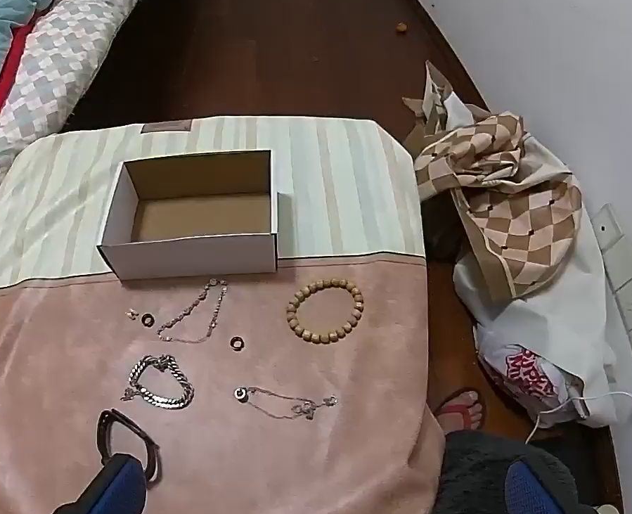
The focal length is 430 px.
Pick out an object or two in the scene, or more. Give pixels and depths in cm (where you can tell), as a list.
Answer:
- thin silver chain (195, 314)
- chunky silver bracelet (161, 384)
- empty white cardboard box (195, 261): 43.6 cm
- wooden bead bracelet (325, 311)
- dark band (128, 430)

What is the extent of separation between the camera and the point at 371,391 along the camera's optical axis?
399mm

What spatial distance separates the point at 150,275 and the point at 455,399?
64.4cm

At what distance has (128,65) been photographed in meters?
1.467

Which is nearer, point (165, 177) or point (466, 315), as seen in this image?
point (165, 177)

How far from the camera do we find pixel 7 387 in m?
0.371

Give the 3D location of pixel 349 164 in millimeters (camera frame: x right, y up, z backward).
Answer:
(42, 122, -560)

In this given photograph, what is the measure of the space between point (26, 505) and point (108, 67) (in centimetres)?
162.4

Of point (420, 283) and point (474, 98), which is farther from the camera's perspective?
point (474, 98)

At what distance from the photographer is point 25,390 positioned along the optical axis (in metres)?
0.372

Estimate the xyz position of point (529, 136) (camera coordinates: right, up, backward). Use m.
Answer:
(0.509, 0.312, -0.942)

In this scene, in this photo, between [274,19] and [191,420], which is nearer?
[191,420]

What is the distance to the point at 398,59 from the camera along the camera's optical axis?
154.9cm

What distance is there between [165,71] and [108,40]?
0.640 m

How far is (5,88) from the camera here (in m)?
0.622

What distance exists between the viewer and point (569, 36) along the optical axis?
0.812 meters

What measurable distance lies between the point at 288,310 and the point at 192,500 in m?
0.209

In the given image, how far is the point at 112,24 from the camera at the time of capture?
0.862m
